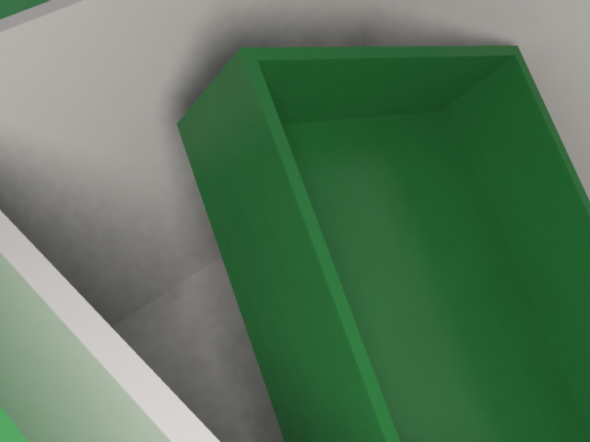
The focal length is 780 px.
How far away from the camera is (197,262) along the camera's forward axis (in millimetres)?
514

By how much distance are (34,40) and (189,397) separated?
0.722 ft

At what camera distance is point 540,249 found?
15.97 inches

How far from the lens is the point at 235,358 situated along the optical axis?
0.472 meters

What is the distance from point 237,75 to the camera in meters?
0.307

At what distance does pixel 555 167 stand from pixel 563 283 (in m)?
0.060

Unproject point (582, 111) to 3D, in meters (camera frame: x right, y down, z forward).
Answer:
(0.151, -0.058, 0.408)

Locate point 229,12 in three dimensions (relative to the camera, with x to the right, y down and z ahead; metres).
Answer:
(-0.034, -0.109, 0.409)

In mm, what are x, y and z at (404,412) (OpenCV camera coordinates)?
(49, 87, 351)

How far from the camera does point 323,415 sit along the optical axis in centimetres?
29.4

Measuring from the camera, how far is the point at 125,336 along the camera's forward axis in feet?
1.580

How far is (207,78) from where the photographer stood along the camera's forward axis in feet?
1.393

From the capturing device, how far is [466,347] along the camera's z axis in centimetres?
38.6

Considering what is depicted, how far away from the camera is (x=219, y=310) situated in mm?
497

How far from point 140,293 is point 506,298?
222mm

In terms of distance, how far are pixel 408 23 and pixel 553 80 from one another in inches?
3.96
